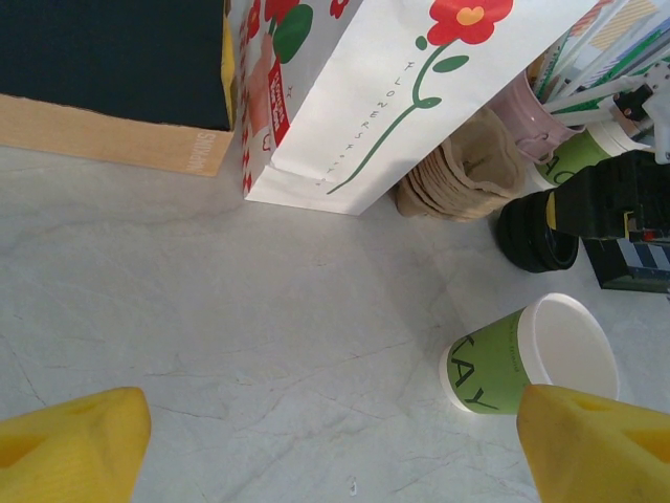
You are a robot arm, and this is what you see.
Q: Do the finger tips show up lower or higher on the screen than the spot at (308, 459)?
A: higher
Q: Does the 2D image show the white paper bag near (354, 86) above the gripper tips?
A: yes
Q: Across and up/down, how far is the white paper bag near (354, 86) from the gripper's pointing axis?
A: right: 0.6 in, up: 2.2 in
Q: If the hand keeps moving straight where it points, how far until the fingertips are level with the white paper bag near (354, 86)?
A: 7.3 in
